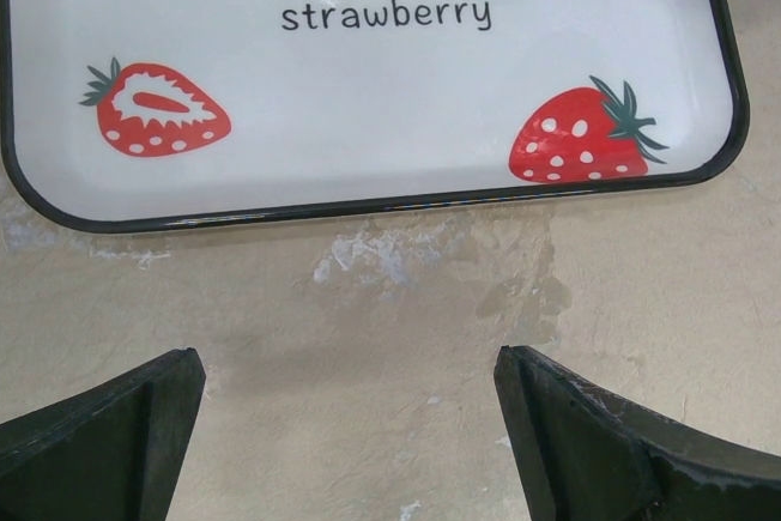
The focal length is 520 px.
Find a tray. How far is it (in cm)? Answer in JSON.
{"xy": [216, 103], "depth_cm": 24.3}
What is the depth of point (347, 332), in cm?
24.0
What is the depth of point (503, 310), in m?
0.25
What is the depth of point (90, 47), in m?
0.24
